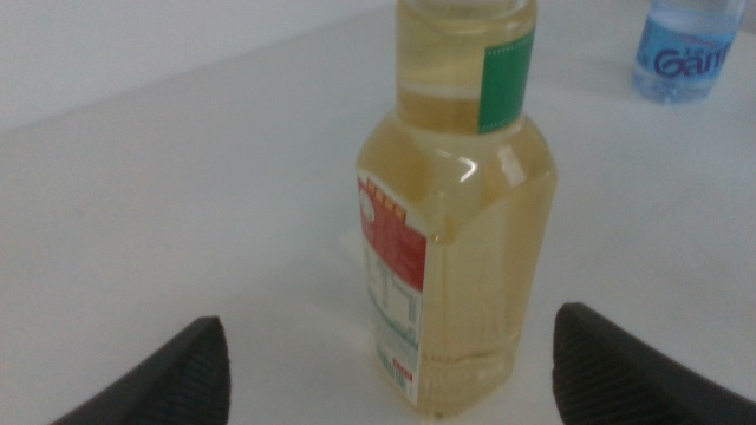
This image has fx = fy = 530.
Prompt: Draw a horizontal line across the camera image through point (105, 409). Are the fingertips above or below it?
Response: In the camera image, the fingertips are above point (105, 409).

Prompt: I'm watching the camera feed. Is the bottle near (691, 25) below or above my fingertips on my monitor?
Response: The bottle near (691, 25) appears above the fingertips in the photo.

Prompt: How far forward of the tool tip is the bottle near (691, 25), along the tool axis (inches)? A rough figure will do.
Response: It's 12 in.

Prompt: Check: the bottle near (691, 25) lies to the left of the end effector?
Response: no

